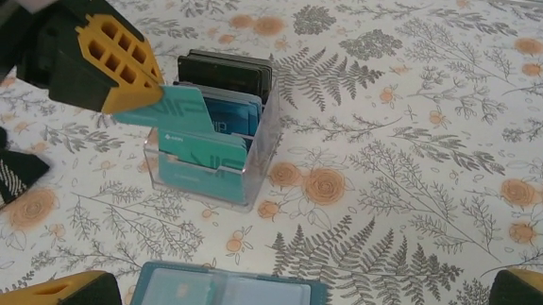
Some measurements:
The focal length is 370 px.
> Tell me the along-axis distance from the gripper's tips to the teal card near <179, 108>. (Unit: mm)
202mm
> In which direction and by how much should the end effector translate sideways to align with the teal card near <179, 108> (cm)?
left 9.5cm
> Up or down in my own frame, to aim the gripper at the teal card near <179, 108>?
down
